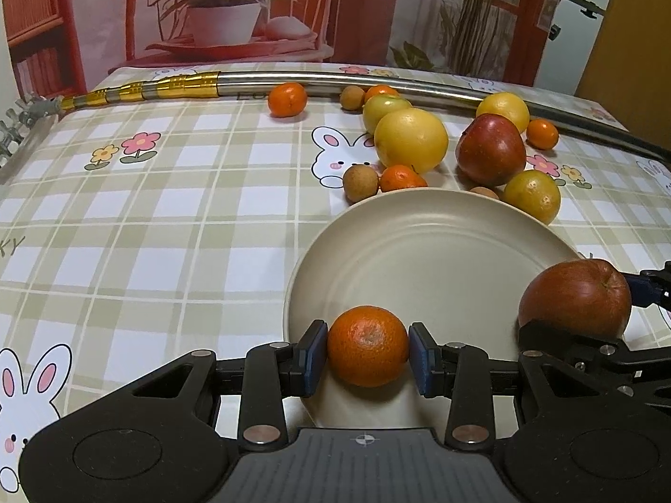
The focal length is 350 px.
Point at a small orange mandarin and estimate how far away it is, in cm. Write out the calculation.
Position in the image: (368, 345)
Edges: (368, 305), (368, 388)
Apparent size = 388 - 305 = 83 px
True size ≈ 3.5 cm
Depth = focal length * true size / apparent size = 350 * 3.5 / 83 = 14.8 cm
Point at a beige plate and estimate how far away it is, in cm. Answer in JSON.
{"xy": [429, 257], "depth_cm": 21.9}
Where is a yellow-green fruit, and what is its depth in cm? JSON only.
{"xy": [532, 196], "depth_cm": 23.5}
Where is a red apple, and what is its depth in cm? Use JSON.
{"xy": [490, 150], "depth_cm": 26.0}
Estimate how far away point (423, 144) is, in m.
0.256
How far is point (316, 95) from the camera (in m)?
0.372
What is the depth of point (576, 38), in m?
0.857
